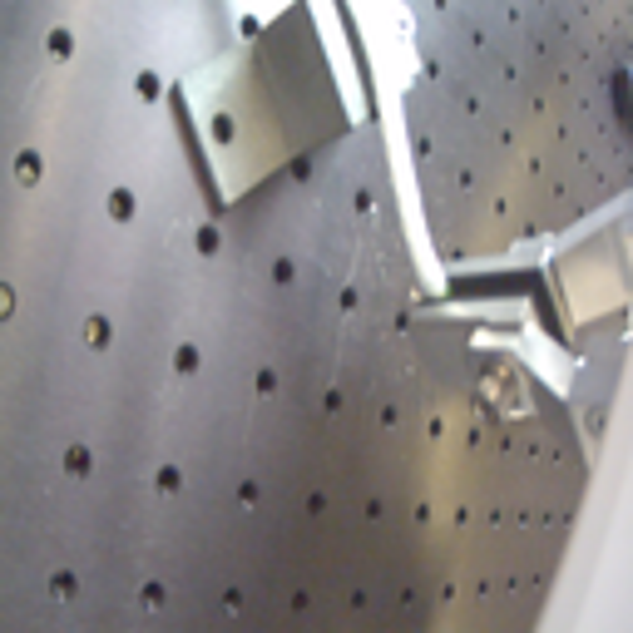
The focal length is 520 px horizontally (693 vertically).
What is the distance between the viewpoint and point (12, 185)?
0.363ft

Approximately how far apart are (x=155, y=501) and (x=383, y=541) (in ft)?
0.289

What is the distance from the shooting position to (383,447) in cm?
18.4

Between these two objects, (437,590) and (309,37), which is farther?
(437,590)

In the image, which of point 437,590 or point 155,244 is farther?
point 437,590

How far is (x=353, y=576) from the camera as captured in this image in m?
0.177

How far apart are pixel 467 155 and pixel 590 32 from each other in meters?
0.162

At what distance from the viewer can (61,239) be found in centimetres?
11.9

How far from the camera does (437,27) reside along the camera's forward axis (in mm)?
196

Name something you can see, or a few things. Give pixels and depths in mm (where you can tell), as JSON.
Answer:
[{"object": "fixture", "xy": [269, 101], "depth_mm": 149}, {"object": "cable", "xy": [398, 175]}]

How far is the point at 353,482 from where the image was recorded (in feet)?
0.577

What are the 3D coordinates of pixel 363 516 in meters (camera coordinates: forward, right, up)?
(0.179, 0.015, -0.052)

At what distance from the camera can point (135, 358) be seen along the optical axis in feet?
0.430

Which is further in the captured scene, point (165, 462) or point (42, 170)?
point (165, 462)

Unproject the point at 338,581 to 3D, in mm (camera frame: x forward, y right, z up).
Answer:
(173, 6, -69)

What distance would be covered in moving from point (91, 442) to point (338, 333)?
0.270 feet

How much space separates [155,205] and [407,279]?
0.310ft

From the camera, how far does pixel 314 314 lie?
0.164 metres
